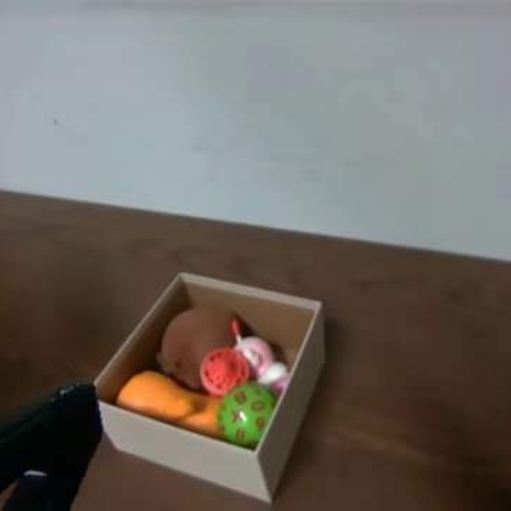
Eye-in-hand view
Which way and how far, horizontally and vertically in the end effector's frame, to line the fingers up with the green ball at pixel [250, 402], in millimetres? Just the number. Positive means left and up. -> (59, -241)
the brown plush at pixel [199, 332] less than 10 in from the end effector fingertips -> no
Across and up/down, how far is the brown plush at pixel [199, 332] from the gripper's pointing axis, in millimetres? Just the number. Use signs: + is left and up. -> (128, -226)
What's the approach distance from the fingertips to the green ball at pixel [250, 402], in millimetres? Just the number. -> 269
